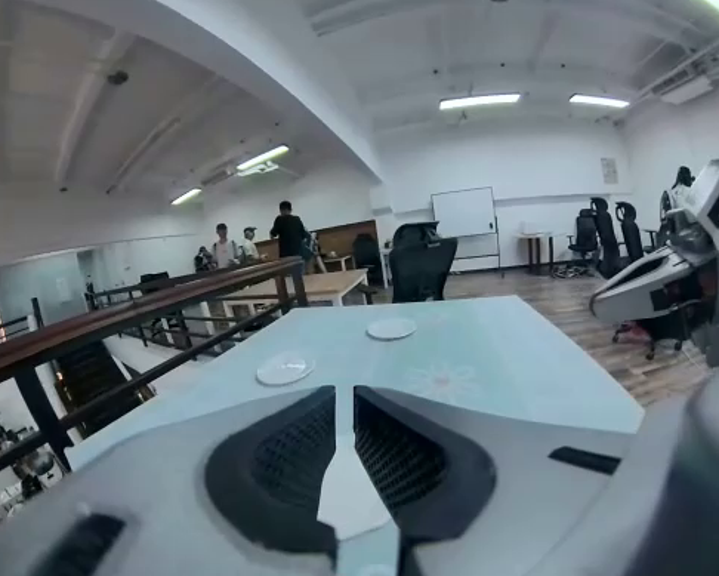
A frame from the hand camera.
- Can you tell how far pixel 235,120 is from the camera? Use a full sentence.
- The camera is separated from pixel 235,120 by 9.2 ft.
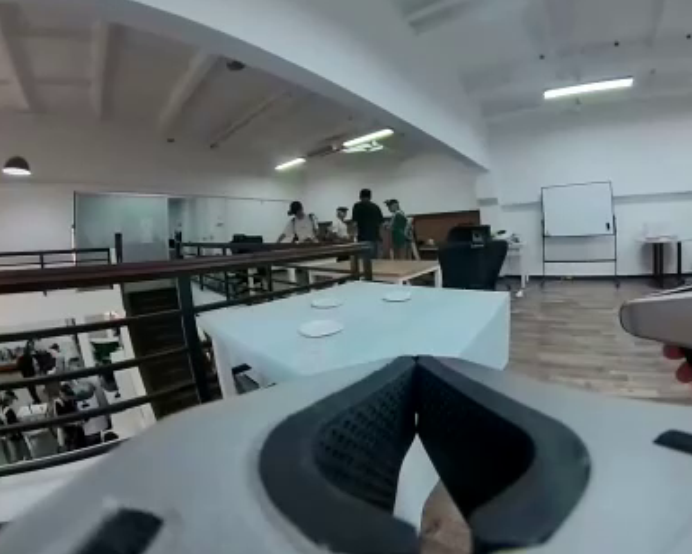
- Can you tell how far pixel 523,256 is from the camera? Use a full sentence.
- The camera is separated from pixel 523,256 by 12.9 ft.
